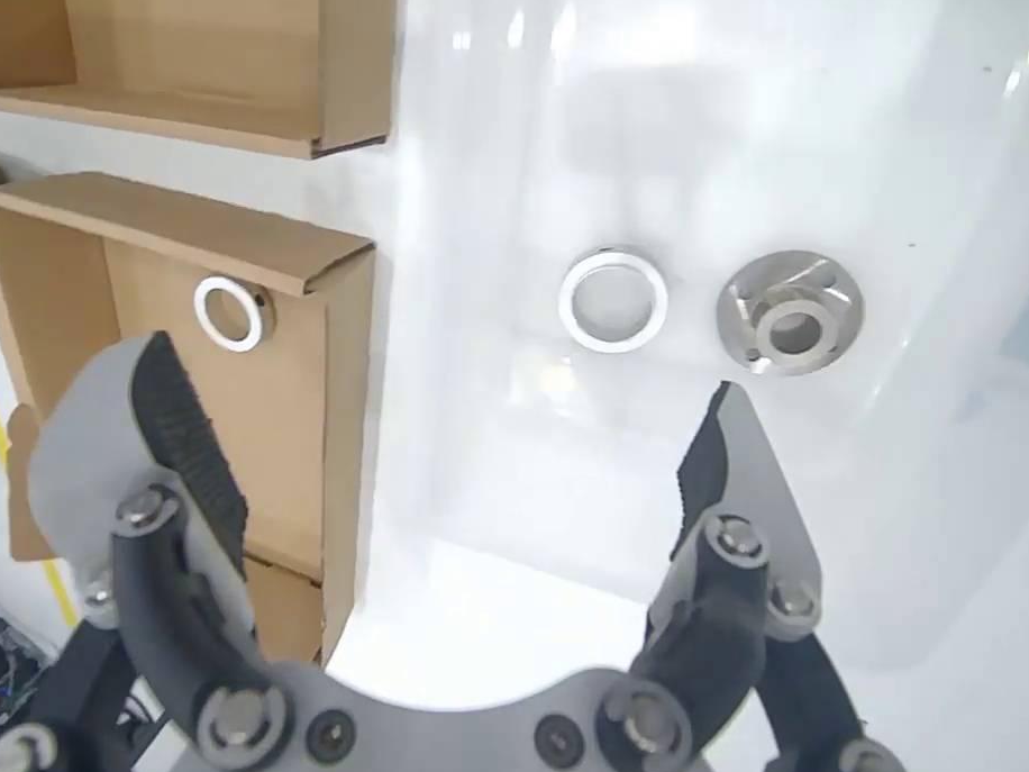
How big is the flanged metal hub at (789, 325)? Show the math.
Actual size ≈ 5.2 cm
Edges: (789, 251), (789, 374)
Size in pixels = 374 - 251 = 123 px
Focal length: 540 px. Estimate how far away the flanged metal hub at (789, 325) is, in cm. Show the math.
Distance = focal length · actual size / size in pixels = 540 · 5.2 / 123 = 22.8 cm
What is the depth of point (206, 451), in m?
0.10
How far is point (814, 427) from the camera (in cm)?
25.1
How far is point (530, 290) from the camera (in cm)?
27.0
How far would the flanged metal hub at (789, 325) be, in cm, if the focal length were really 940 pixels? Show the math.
Distance = focal length · actual size / size in pixels = 940 · 5.2 / 123 = 39.7 cm
